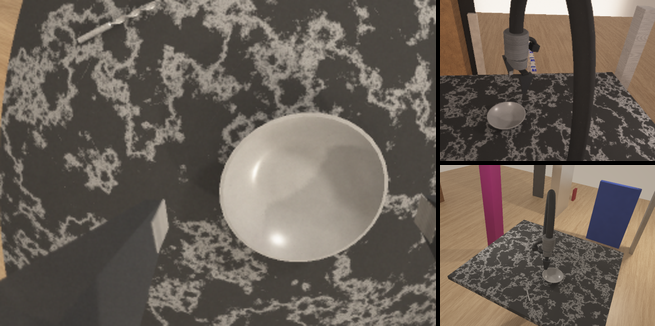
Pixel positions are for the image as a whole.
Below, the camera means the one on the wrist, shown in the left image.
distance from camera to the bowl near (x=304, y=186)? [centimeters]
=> 26.3
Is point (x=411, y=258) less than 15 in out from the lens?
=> yep
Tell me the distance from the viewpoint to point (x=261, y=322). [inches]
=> 13.8
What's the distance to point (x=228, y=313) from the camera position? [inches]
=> 13.8
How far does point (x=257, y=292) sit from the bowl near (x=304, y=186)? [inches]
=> 5.8
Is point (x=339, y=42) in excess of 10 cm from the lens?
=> yep
